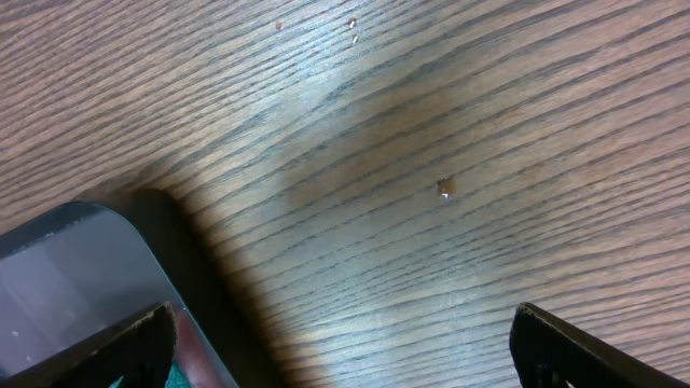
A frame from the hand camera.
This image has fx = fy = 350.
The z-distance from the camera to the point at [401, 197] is 176mm.
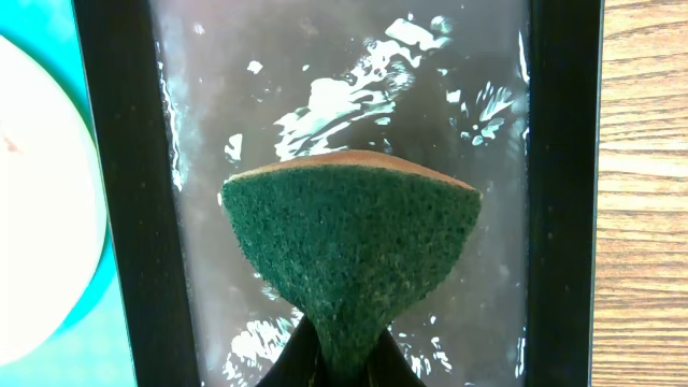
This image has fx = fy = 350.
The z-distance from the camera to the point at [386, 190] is 76mm.
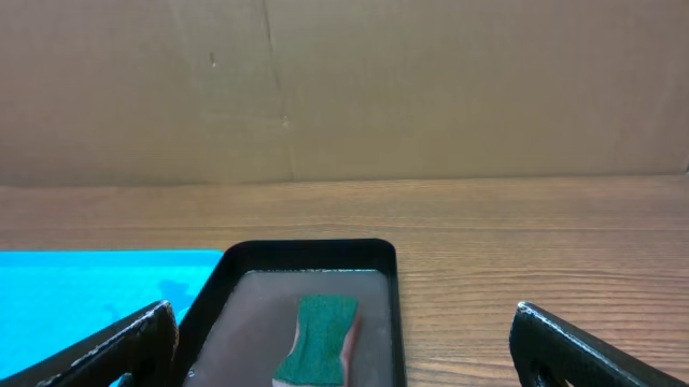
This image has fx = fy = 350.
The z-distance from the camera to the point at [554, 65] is 505mm.
